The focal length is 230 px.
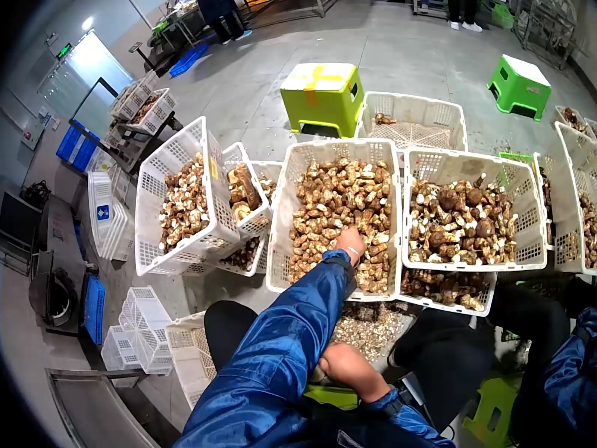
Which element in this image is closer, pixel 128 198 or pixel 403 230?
pixel 403 230

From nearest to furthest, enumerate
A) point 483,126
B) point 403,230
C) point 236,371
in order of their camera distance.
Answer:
point 236,371 < point 403,230 < point 483,126

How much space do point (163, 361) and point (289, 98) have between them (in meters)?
1.60

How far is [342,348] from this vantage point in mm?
371

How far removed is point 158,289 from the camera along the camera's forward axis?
129.8 cm

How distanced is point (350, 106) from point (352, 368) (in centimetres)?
100.7

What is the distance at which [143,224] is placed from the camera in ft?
2.31

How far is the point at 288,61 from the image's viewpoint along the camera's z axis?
171.7 centimetres

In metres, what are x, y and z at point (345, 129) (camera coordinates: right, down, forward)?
(0.221, -0.460, 1.030)

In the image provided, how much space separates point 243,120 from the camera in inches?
58.19

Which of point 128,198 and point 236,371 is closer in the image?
point 236,371

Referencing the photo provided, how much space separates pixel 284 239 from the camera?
0.71 m

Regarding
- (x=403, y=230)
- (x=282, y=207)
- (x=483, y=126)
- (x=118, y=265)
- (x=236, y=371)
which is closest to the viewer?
(x=236, y=371)

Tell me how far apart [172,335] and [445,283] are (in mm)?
1218

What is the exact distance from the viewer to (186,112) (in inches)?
77.15

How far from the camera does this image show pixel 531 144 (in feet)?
2.55

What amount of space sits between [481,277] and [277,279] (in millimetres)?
669

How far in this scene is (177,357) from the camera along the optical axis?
0.85 m

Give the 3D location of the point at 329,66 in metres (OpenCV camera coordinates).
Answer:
(0.129, -0.781, 0.930)

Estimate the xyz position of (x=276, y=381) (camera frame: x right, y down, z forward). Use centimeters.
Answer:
(-3.0, 17.5, 21.2)

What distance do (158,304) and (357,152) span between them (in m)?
1.38

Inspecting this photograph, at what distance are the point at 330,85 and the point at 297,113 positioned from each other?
0.29 meters

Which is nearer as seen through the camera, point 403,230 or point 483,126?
point 403,230
